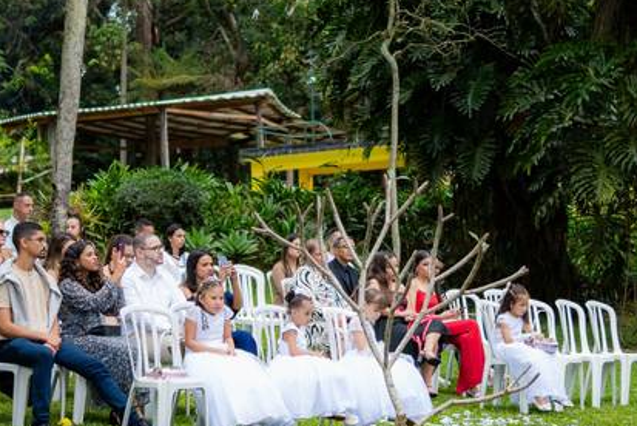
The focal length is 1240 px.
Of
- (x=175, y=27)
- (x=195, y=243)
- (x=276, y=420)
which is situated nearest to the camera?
(x=276, y=420)

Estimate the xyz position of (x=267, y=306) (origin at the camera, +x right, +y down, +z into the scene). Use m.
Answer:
(-0.46, 0.86, 11.51)

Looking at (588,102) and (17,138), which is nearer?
(588,102)

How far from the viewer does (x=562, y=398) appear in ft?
38.0

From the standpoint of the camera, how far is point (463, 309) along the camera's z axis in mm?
13482

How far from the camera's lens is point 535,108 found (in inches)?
649

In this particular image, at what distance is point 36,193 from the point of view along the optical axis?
26995 mm

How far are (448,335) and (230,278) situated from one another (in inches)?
91.3

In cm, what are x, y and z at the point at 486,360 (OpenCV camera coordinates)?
(165, 144, 1212)

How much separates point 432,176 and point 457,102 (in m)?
1.17

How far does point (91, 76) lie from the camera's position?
40.4 meters

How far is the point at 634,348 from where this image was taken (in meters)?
17.6

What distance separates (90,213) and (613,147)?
9814 mm

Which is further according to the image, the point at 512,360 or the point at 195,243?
the point at 195,243

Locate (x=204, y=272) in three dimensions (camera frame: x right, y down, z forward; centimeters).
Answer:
(-91, 47, 1007)

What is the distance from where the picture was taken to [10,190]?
33729 millimetres

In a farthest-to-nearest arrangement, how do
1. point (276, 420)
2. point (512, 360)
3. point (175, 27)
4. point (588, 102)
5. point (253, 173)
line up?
point (175, 27), point (253, 173), point (588, 102), point (512, 360), point (276, 420)

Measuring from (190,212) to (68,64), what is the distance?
669 cm

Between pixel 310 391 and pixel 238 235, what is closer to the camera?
pixel 310 391

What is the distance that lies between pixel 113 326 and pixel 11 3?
30266 mm

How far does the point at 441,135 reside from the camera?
17.9 meters

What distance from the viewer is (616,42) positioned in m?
16.3

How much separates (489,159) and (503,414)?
22.7 ft
